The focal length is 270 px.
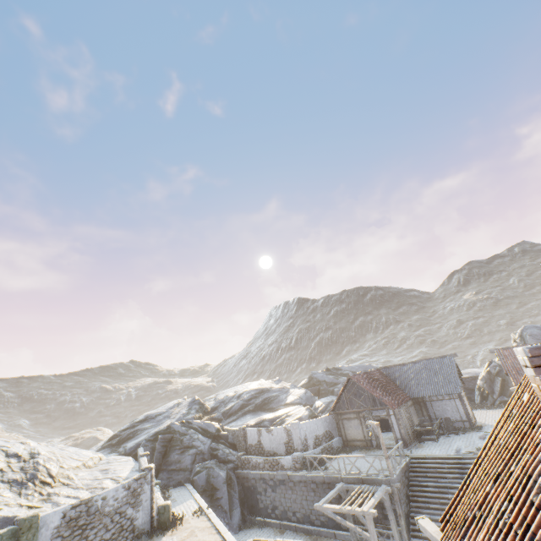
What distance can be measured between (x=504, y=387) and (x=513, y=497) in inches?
1359

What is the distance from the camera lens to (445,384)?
24625mm

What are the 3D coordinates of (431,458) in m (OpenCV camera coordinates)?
(11.10, 12.96, 18.64)

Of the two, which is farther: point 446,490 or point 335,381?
point 335,381

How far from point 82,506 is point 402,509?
56.9ft

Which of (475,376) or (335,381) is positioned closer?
(475,376)

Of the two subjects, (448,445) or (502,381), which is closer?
(448,445)

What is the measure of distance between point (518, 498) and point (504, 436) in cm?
187

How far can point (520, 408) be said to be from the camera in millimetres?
5352

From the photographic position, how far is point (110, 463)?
23234 mm

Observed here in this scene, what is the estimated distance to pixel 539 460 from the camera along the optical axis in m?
3.87

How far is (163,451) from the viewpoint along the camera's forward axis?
81.7 ft

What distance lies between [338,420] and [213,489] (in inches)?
475

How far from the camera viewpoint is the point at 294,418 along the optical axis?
28281mm

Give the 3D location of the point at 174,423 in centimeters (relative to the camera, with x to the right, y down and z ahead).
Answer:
(-946, 1513, 2667)

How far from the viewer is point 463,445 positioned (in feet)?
64.9

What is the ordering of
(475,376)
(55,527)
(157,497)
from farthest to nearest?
(475,376), (157,497), (55,527)

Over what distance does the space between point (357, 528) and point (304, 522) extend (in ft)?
22.5

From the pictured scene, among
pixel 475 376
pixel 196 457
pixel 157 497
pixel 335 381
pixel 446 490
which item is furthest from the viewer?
pixel 335 381

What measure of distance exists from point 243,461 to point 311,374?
77.8ft

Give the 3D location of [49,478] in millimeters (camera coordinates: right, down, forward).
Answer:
(-14582, 13690, 17844)

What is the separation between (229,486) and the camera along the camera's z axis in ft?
74.7

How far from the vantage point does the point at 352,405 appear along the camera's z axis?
2439 cm
